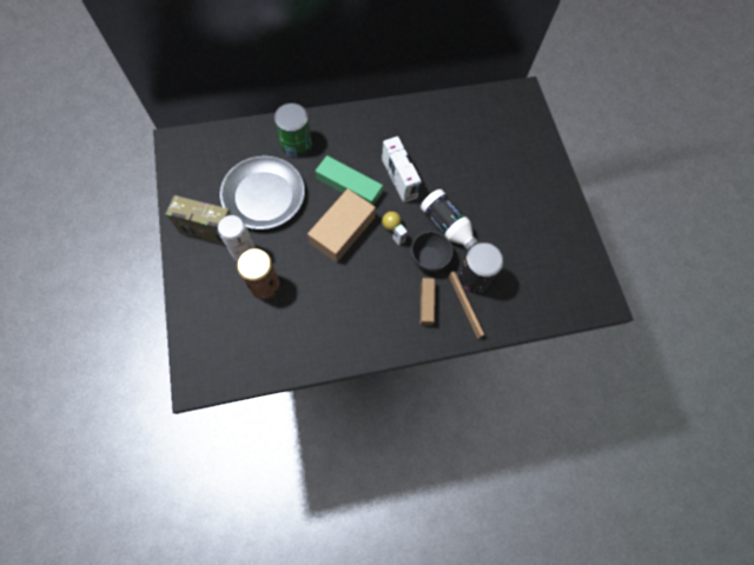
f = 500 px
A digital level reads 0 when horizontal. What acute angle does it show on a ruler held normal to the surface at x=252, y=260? 90°
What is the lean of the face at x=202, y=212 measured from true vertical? 90°
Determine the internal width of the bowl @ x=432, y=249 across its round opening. 8.6 centimeters
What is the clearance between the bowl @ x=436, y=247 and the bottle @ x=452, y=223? 0.9 centimeters
